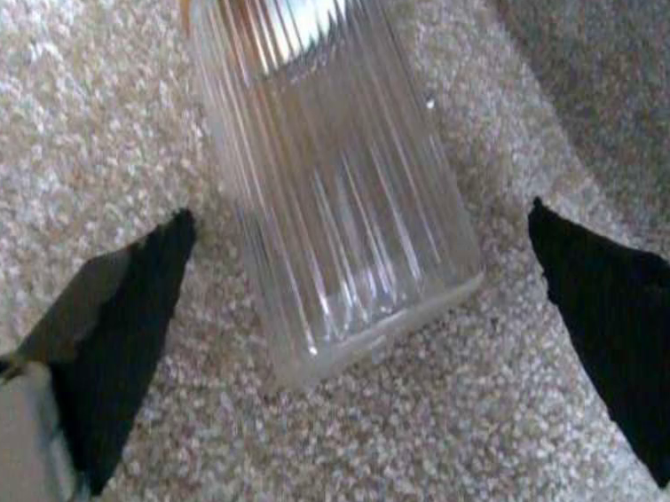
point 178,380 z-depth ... 11.1 centimetres
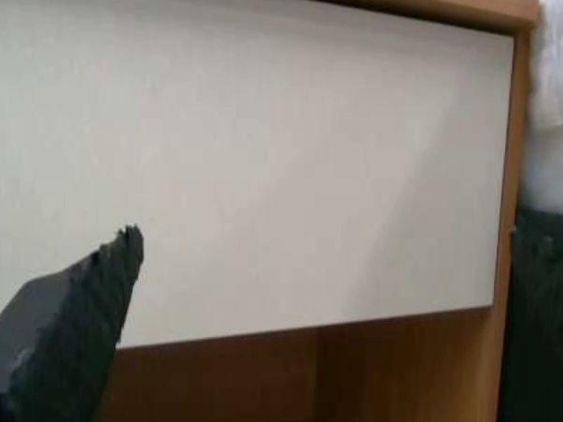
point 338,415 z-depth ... 59.2 centimetres
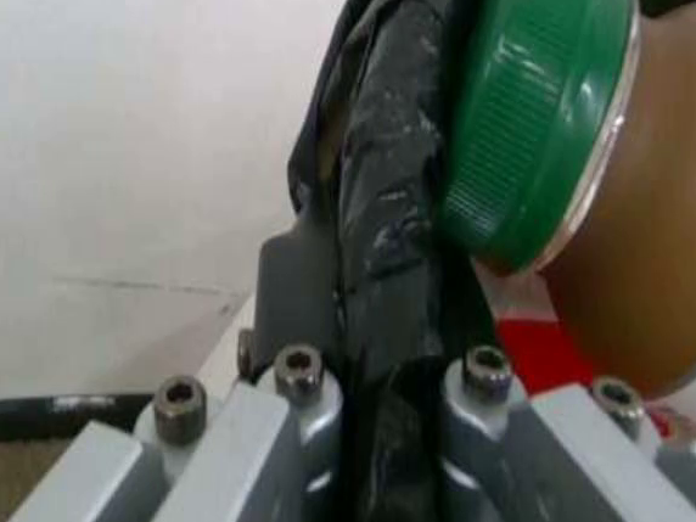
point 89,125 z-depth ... 31.4 centimetres
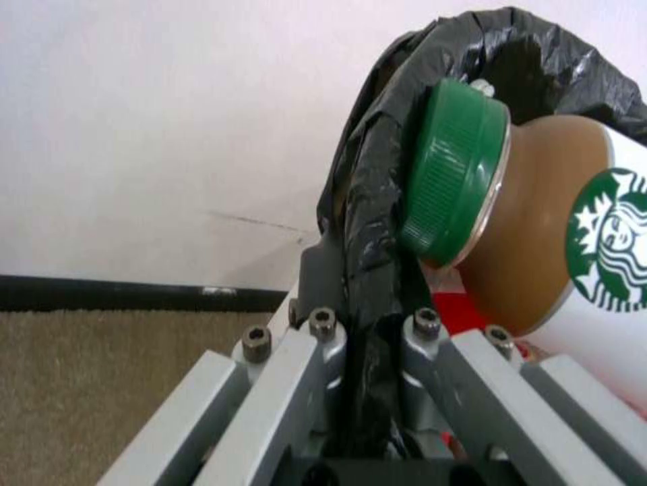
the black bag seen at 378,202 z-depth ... 11.3 centimetres
